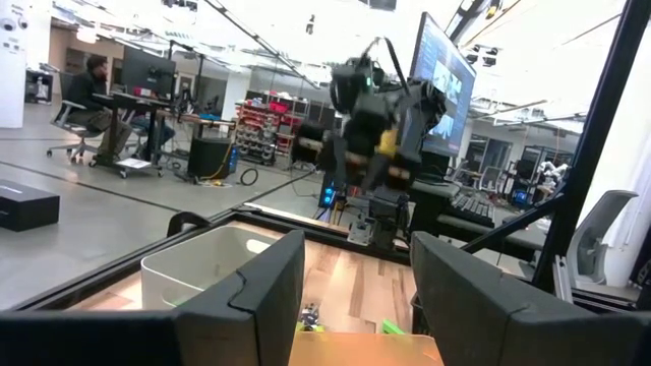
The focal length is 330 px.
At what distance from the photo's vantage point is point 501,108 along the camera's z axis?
441.4 centimetres

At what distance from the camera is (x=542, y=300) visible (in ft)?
0.201

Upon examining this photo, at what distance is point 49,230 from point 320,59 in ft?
12.278

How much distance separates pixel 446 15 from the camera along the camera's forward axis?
3741 mm

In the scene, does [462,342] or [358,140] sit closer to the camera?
[462,342]

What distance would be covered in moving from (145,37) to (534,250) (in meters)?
5.709

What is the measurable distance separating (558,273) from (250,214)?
72.6 cm

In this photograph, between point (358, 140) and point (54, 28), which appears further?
point (54, 28)

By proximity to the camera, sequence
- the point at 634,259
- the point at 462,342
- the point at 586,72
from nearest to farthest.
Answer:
1. the point at 462,342
2. the point at 634,259
3. the point at 586,72

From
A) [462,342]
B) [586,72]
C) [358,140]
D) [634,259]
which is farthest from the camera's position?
[586,72]

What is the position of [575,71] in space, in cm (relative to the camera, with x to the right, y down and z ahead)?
(305.7, -140.8, 402.2)

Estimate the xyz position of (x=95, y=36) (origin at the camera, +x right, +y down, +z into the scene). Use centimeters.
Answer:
(-345.6, -221.5, 482.1)

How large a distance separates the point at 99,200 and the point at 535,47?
16.899 feet

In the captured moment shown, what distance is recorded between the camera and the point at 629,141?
9.360 ft

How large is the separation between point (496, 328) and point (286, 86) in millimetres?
5136

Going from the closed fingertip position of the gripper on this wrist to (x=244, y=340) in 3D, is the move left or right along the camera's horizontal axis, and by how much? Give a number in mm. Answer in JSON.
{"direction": "left", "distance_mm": 24}

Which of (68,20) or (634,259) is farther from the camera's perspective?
(68,20)

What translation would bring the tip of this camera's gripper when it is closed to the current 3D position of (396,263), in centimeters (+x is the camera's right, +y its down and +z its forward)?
(14.2, 15.7, 62.7)

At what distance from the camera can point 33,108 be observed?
4.989 meters

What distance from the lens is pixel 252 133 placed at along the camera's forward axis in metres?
4.683

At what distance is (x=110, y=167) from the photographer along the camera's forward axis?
12.273 ft

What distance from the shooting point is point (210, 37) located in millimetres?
4922

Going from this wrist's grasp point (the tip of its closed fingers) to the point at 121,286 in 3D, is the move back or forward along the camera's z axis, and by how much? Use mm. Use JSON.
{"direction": "forward", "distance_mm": 358}

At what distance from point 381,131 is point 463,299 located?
401 mm

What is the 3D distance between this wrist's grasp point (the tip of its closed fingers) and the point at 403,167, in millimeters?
391

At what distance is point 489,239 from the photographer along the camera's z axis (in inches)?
29.98

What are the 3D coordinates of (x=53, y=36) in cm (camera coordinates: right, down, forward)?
(-405.7, -220.5, 480.4)
